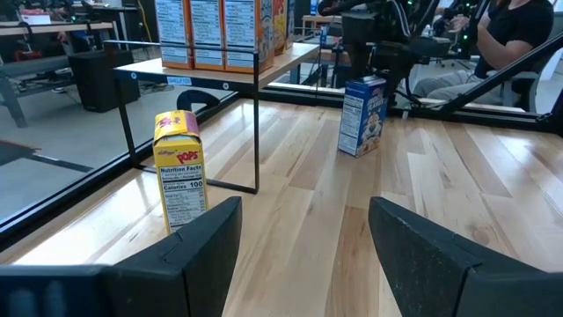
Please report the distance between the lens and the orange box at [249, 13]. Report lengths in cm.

31.9

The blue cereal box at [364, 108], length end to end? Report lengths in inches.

5.2

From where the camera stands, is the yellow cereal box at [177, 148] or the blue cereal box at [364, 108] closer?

yellow cereal box

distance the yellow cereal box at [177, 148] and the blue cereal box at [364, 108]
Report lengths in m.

0.307

